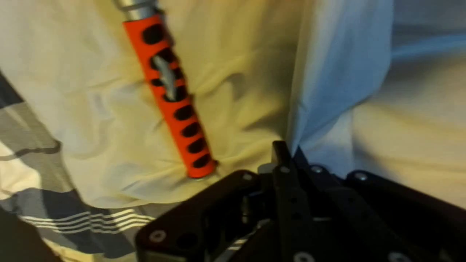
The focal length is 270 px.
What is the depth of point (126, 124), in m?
0.33
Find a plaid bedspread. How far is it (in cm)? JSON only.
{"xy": [54, 203], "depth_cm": 47.2}
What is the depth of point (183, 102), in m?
0.27
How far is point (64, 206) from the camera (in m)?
0.47
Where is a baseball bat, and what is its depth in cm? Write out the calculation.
Position in the image: (174, 109)
Edges: (152, 91), (184, 78)
Size in the image = sqrt((184 - 152)^2 + (91 - 78)^2) = 35 px
True size ≈ 3.5 cm
Distance = focal length * true size / size in the image = 270 * 3.5 / 35 = 27.0 cm
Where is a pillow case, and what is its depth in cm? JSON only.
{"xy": [233, 109], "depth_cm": 26.5}
